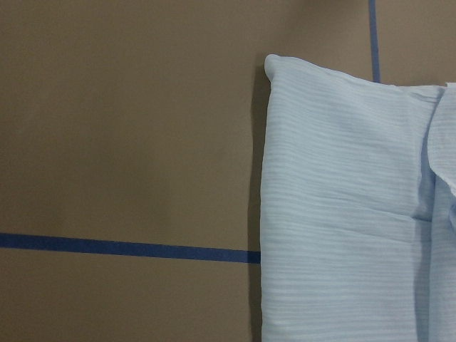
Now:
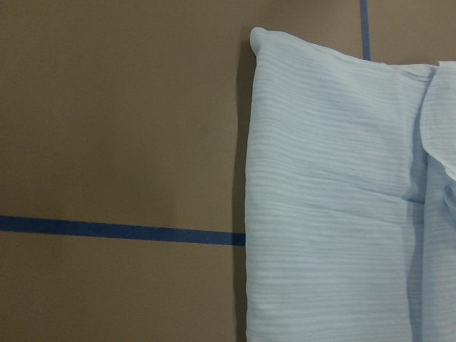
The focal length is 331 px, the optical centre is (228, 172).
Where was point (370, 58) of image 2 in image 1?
[379, 79]
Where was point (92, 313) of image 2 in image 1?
[118, 328]
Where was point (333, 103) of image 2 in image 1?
[344, 125]
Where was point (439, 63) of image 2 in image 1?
[447, 84]
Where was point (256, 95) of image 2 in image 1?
[271, 120]
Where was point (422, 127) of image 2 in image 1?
[430, 147]
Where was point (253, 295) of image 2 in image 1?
[268, 311]
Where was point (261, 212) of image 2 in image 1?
[275, 232]
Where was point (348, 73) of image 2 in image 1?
[359, 95]
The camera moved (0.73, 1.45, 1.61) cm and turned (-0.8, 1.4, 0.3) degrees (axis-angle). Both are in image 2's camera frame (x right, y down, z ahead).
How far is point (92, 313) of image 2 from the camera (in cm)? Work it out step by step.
Match in image 1: (118, 328)
Lens distortion: small
With the camera's turn undone = (118, 328) rotated by (0.8, -1.4, -0.3) degrees = (111, 324)
Parallax in x = 111 - 92 = 19 px
Pixels from centre = 111 - 228 = -117 px
Depth = (focal length * move right - pixels from centre * move ahead) / parallax = (331 * 0.73 - (-117) * 1.61) / 19 = (241.63 - (-188.37)) / 19 = 430 / 19 = 22.6 cm
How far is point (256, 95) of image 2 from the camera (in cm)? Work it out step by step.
Match in image 1: (271, 120)
Lens distortion: small
With the camera's turn undone = (271, 120) rotated by (0.8, -1.4, -0.3) degrees = (263, 115)
Parallax in y = 115 - 95 = 20 px
Pixels from centre = 115 - 172 = -57 px
Depth = (focal length * move down - pixels from centre * move ahead) / parallax = (331 * 1.45 - (-57) * 1.61) / 20 = (479.95 - (-91.77)) / 20 = 571.72 / 20 = 28.6 cm
